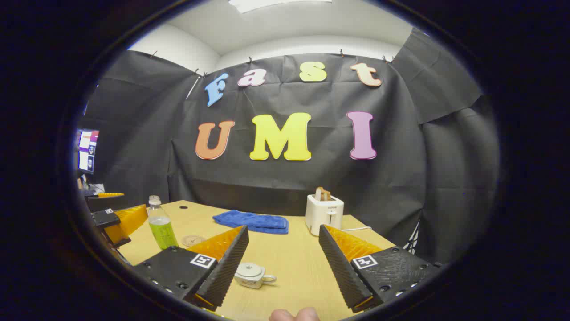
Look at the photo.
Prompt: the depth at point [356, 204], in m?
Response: 0.729 m

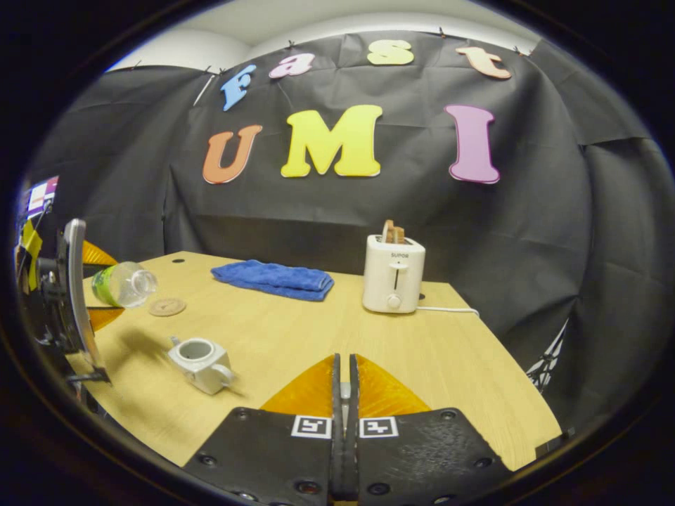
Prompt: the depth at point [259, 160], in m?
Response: 0.786 m

